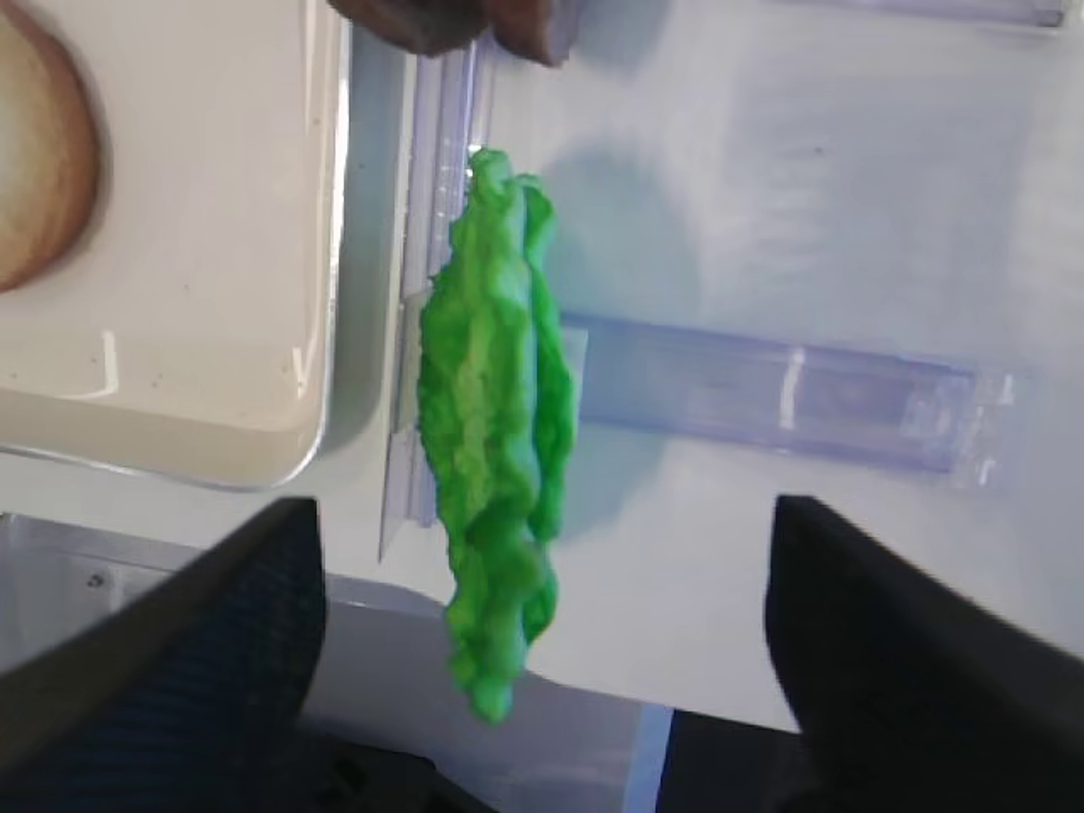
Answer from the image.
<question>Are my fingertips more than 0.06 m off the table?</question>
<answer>Yes</answer>
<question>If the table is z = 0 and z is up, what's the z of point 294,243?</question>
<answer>0.000 m</answer>
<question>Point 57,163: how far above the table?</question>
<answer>0.015 m</answer>
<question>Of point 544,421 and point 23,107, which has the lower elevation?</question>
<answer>Point 23,107</answer>
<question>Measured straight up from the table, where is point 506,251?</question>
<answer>0.111 m</answer>
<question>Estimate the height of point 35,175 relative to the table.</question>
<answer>0.017 m</answer>
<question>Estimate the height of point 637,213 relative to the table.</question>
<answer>0.000 m</answer>
